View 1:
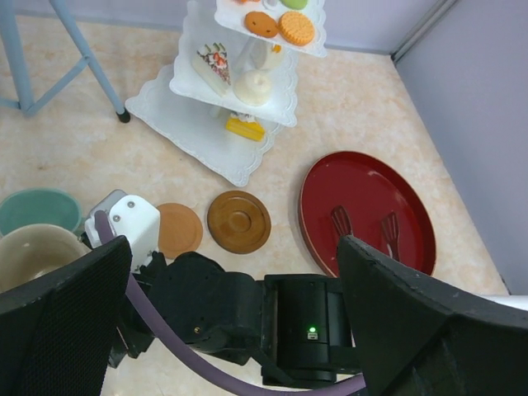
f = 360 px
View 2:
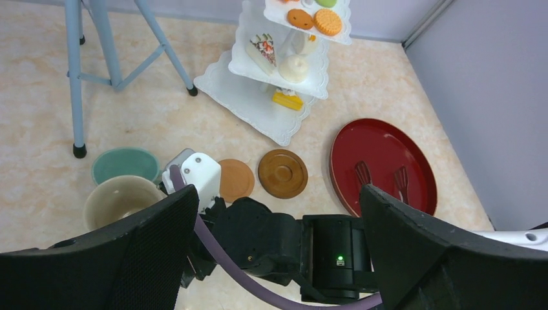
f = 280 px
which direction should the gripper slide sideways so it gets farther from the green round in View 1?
right
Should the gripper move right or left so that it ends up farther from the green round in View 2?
right
